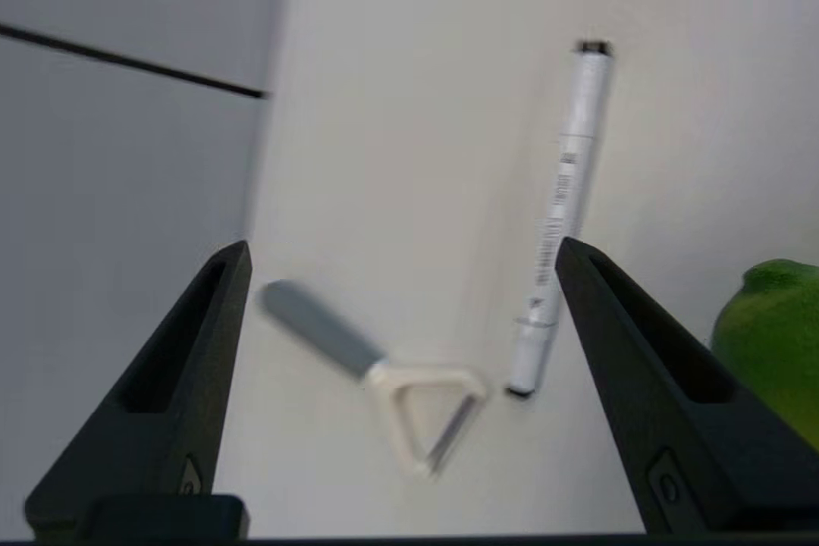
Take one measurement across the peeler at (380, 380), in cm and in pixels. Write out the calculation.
Actual span: about 13.6 cm
Edge pixels: (263, 305), (461, 433)
Span in the image = sqrt((461 - 263)^2 + (433 - 305)^2) = 236 px
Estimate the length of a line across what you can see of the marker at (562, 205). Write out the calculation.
Actual span: about 16.2 cm
Edge pixels: (520, 396), (599, 41)
Span in the image = sqrt((599 - 520)^2 + (396 - 41)^2) = 364 px
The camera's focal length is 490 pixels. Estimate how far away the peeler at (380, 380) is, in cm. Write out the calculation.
Distance from the camera = focal length * actual span / span in the image = 490 * 13.6 / 236 = 28.2 cm
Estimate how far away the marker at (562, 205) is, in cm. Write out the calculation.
Distance from the camera = focal length * actual span / span in the image = 490 * 16.2 / 364 = 21.8 cm
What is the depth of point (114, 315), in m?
0.28
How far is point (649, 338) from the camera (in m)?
0.09
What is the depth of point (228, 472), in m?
0.38
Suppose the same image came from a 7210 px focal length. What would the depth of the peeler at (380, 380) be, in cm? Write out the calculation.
Distance from the camera = focal length * actual span / span in the image = 7210 * 13.6 / 236 = 415.5 cm
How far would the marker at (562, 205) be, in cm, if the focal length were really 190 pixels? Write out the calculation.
Distance from the camera = focal length * actual span / span in the image = 190 * 16.2 / 364 = 8.5 cm
